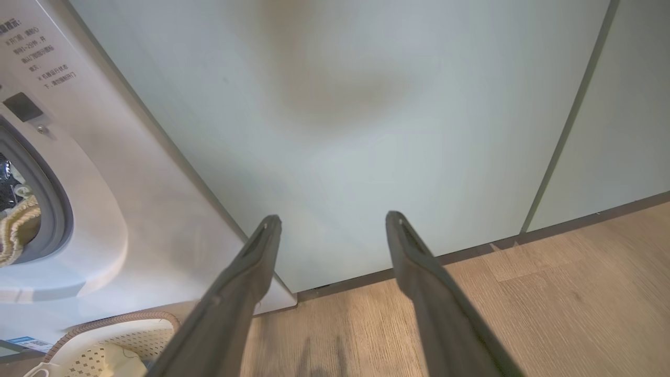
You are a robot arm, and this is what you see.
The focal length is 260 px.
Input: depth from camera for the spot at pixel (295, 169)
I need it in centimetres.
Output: 28.0
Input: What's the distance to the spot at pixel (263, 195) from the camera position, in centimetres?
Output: 29.7
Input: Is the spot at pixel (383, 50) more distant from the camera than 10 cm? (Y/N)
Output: Y
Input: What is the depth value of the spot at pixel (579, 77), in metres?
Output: 0.263
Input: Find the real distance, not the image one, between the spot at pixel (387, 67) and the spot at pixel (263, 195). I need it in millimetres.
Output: 186
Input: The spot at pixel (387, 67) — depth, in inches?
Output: 8.8
